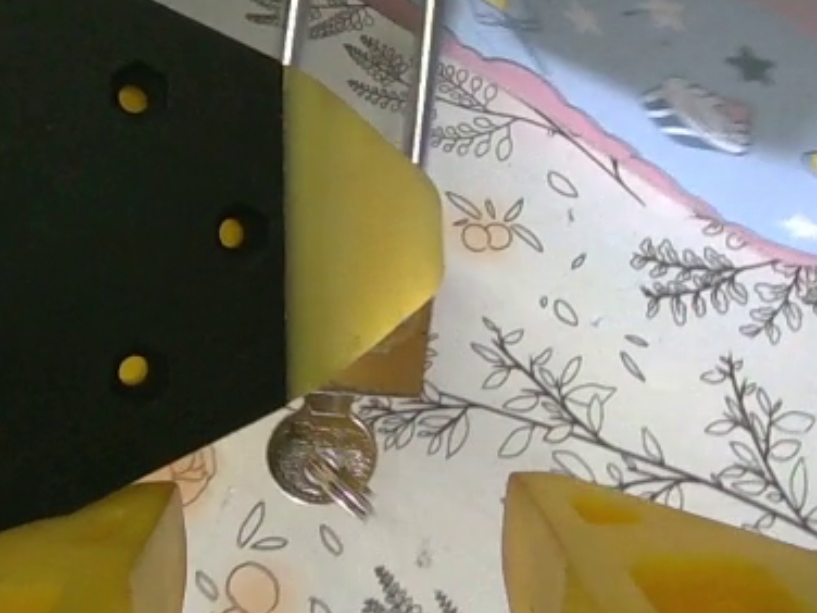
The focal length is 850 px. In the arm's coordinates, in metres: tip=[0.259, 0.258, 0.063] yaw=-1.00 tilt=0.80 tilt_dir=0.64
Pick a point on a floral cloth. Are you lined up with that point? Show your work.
Floral cloth: at (674, 392)
Going straight down, the gripper lands at: (362, 518)
Gap right in the picture ≈ 0.052 m
Gap up in the picture ≈ 0.019 m
Picture right, in the arm's axes = (cos(yaw), sin(yaw)) = (cos(-1.00), sin(-1.00)) = (0.540, -0.841)
Picture up, in the arm's axes = (-sin(yaw), cos(yaw)) = (0.841, 0.540)
Move = gap right × picture right + gap up × picture up = 0.052 × (0.540, -0.841) + 0.019 × (0.841, 0.540) = (0.044, -0.033) m
Target = tip + move = (0.259, 0.258) + (0.044, -0.033) = (0.303, 0.225) m
Length of the move = √(0.044² + (-0.033)²) = 0.055 m
Lined up (within 0.02 m)? 0.055 ≥ 0.02, so no
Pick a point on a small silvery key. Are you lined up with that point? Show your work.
Small silvery key: at (322, 457)
Going straight down, the gripper lands at: (362, 518)
Gap right in the picture ≈ -0.005 m
Gap up in the picture ≈ 0.008 m
Picture right, in the arm's axes = (cos(yaw), sin(yaw)) = (cos(-1.00), sin(-1.00)) = (0.540, -0.841)
Picture up, in the arm's axes = (-sin(yaw), cos(yaw)) = (0.841, 0.540)
Move = gap right × picture right + gap up × picture up = -0.005 × (0.540, -0.841) + 0.008 × (0.841, 0.540) = (0.004, 0.009) m
Target = tip + move = (0.259, 0.258) + (0.004, 0.009) = (0.263, 0.267) m
Length of the move = √(0.004² + 0.009²) = 0.010 m
Lined up (within 0.02 m)? 0.010 < 0.02, so yes
